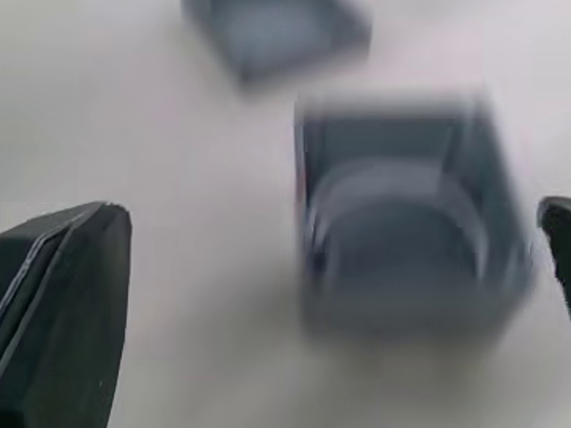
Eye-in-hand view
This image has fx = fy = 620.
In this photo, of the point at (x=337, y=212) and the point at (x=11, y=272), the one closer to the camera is the point at (x=11, y=272).
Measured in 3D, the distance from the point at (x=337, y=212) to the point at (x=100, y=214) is 11 cm.
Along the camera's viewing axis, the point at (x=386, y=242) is 19 cm out.
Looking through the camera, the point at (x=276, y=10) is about 32 cm away.
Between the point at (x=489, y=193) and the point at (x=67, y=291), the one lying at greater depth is the point at (x=489, y=193).
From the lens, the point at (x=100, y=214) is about 9 cm away.
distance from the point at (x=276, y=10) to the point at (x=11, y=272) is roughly 27 cm
